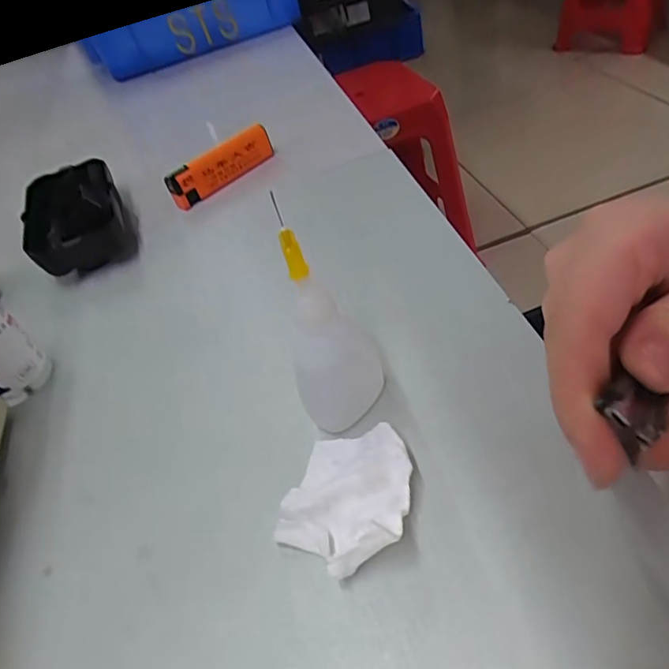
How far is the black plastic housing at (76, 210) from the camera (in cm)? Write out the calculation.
Edge pixels: (22, 248), (124, 208)
True span ≈ 7.0 cm
Apparent span = √((124 − 22)² + (248 − 208)²) = 110 px
Focal length ≈ 540 px
Depth = focal length × true span / apparent span = 540 × 7.0 / 110 = 34.4 cm
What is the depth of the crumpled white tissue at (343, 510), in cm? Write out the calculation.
Edge pixels: (389, 424), (313, 554)
True span ≈ 5.3 cm
Apparent span = √((389 − 313)² + (554 − 424)²) = 151 px
Depth = focal length × true span / apparent span = 540 × 5.3 / 151 = 19.0 cm
